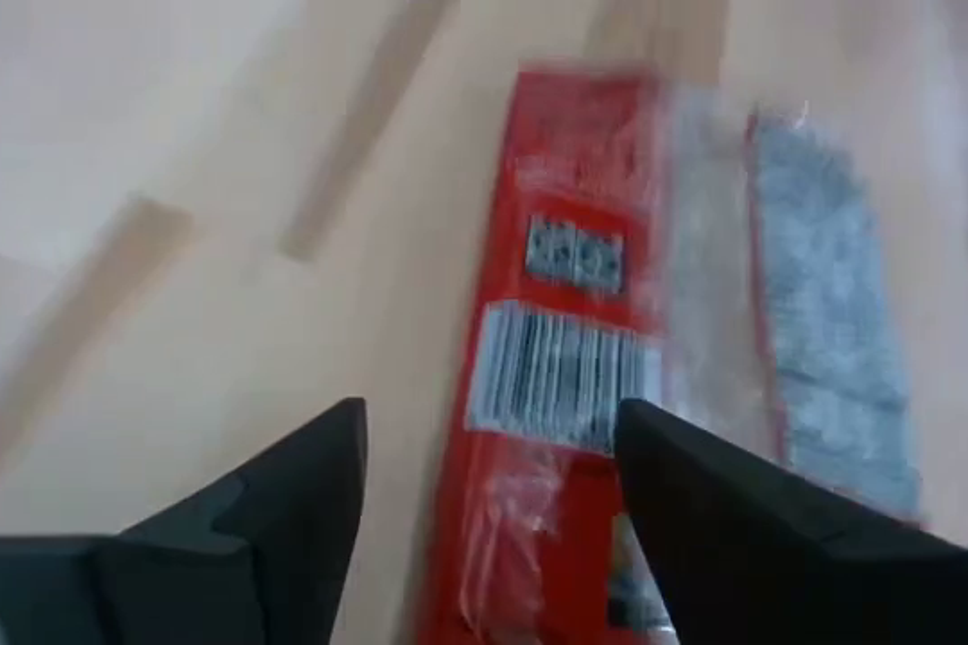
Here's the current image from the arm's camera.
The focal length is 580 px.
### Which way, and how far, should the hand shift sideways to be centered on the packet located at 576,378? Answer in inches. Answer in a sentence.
In the left-right direction, the packet located at 576,378 is displaced from the claw by 0.7in to the right.

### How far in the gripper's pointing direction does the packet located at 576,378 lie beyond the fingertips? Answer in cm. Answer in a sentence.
Along the gripper's pointing direction, the packet located at 576,378 lies ahead of the fingertips by 1.2cm.

